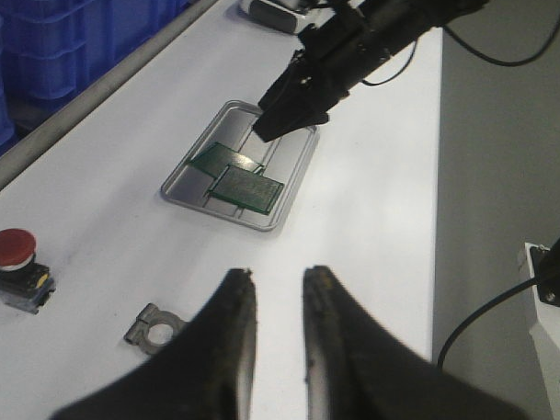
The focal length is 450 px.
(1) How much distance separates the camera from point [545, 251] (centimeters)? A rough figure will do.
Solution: 54 cm
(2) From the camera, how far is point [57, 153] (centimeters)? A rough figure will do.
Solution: 56 cm
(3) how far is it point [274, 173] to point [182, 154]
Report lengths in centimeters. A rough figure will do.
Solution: 12 cm
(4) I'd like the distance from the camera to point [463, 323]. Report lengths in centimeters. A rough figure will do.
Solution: 47 cm
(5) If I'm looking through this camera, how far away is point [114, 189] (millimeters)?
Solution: 533 mm
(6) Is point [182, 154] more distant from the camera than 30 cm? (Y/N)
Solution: Y
